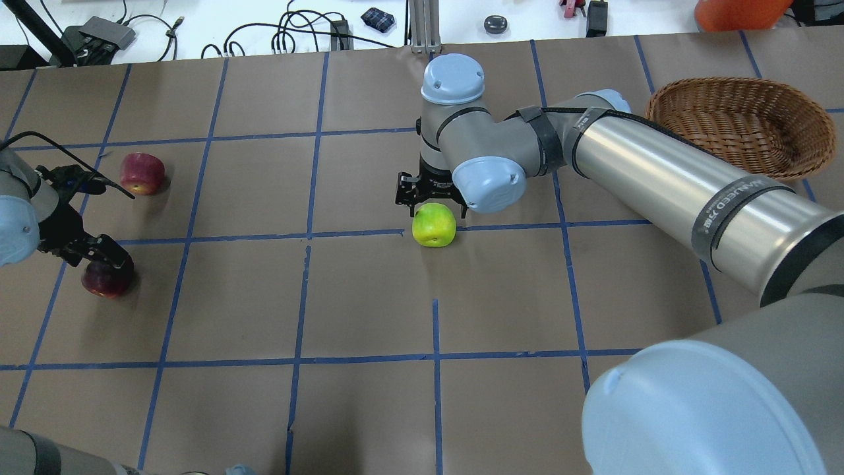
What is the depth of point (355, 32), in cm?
121.2
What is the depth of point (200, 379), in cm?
79.3
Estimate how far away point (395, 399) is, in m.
0.760
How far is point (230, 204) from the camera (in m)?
0.938
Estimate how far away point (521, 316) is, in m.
0.804
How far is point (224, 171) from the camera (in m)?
0.969
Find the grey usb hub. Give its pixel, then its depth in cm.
(96, 42), 122.3 cm
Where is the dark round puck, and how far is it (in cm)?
(495, 24), 117.5 cm
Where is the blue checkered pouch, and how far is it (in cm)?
(382, 21), 120.8 cm
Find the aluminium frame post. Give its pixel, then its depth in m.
(424, 21), 0.991 m
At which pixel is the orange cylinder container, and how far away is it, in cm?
(710, 16), 110.8 cm
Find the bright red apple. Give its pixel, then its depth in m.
(142, 173), 0.903 m
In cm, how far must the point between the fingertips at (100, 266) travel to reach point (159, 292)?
10.4
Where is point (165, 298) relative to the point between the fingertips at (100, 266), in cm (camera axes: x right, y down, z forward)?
8.7, 6.3, 4.8
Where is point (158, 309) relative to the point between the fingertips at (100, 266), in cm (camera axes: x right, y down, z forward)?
8.2, 8.2, 3.4
